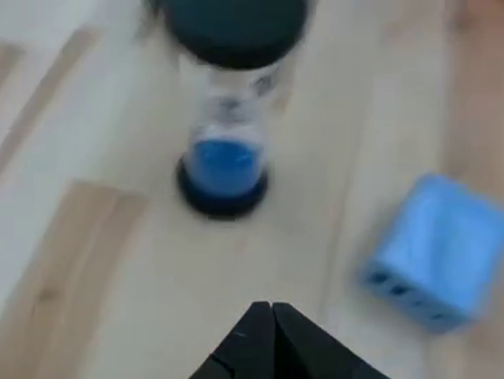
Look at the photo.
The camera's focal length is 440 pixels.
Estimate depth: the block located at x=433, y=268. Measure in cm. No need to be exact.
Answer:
18 cm
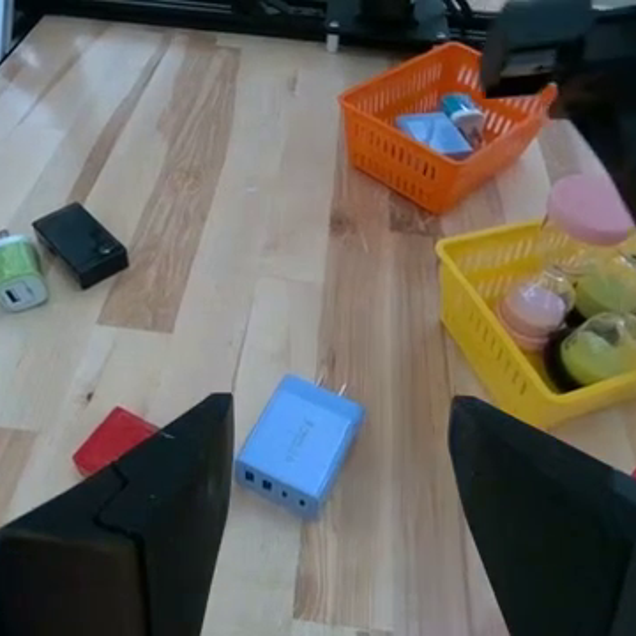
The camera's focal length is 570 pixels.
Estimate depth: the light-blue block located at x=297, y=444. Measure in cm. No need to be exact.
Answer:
27 cm
